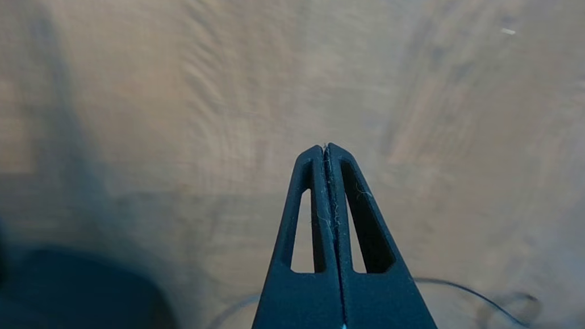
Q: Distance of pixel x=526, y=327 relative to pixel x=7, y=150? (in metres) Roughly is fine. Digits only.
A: 0.97
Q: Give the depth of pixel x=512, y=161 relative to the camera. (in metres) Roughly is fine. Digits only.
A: 0.53
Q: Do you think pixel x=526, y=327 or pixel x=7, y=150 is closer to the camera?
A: pixel x=7, y=150
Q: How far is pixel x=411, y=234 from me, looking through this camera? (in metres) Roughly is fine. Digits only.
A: 0.58
